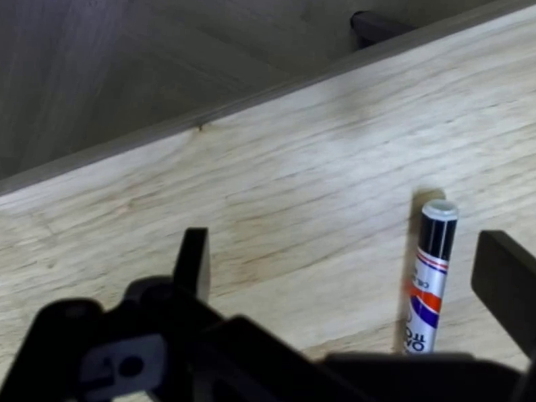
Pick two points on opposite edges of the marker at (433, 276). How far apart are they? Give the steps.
Physical span: about 1.5 cm
Edges: (413, 273), (445, 279)
Span in the image = sqrt((445 - 413)^2 + (279 - 273)^2) = 33 px
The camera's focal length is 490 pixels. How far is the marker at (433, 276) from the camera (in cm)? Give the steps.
Distance = focal length * physical span / span in the image = 490 * 1.5 / 33 = 22.3 cm
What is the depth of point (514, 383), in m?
0.087
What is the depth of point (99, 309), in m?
0.110
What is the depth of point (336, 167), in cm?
22.6
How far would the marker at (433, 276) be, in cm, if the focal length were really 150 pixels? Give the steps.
Distance = focal length * physical span / span in the image = 150 * 1.5 / 33 = 6.8 cm
